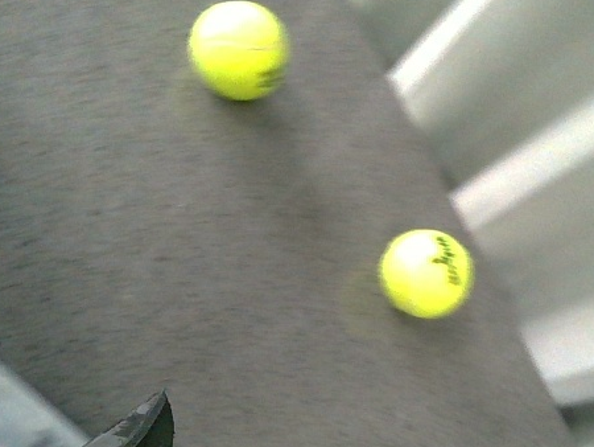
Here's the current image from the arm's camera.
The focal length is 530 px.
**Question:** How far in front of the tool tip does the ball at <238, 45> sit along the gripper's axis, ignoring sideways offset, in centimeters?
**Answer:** 31.5cm

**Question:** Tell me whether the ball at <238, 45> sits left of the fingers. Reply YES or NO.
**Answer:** YES

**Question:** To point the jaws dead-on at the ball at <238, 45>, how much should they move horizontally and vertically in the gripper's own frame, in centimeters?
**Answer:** left: 8.0cm and up: 3.7cm

